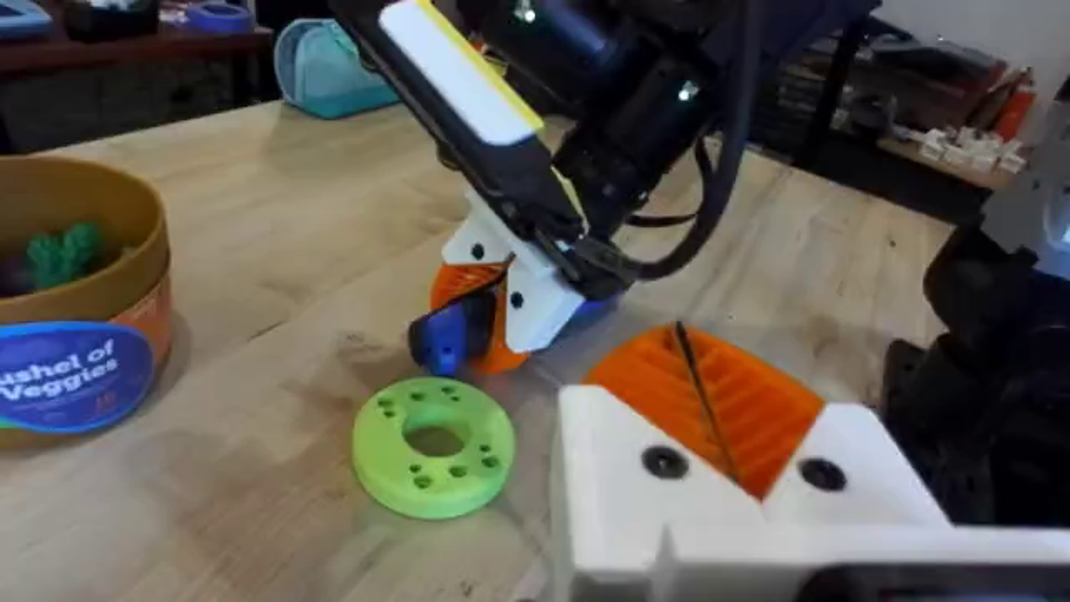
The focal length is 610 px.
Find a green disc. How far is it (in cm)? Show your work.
Pixel: (437, 482)
Edge pixels: (353, 448), (514, 448)
Apparent span = 514 - 353 = 161 px
Physical span: about 8.5 cm
Depth = focal length * physical span / apparent span = 610 * 8.5 / 161 = 32.2 cm
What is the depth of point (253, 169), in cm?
55.5
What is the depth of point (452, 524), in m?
0.31
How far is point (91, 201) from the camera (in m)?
0.35
